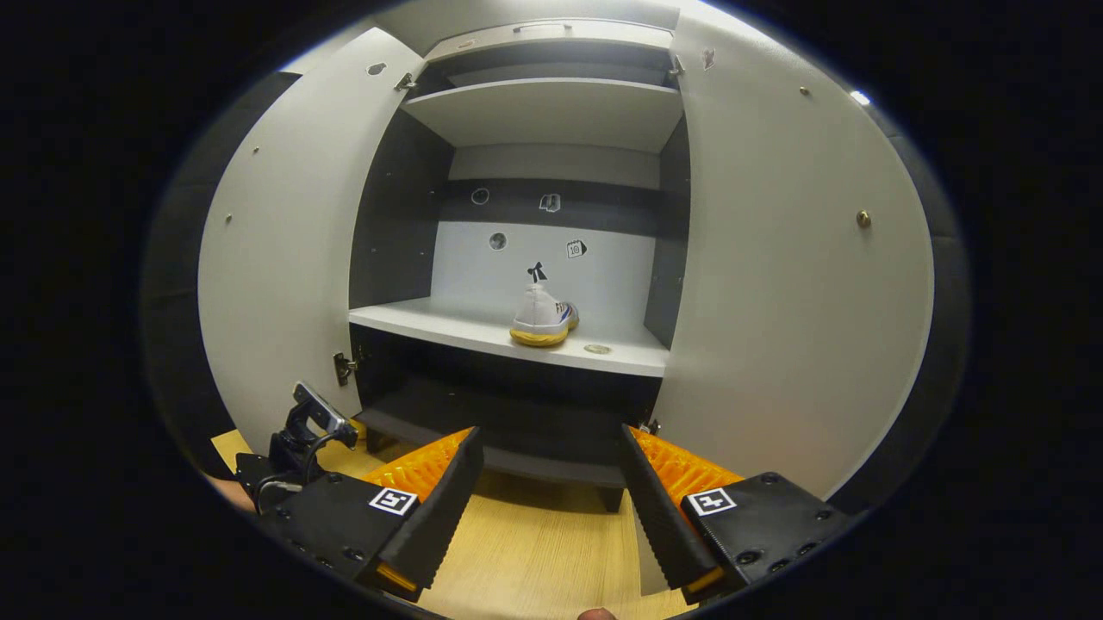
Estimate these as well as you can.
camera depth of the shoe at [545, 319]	30.4 cm.
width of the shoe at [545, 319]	6.6 cm.
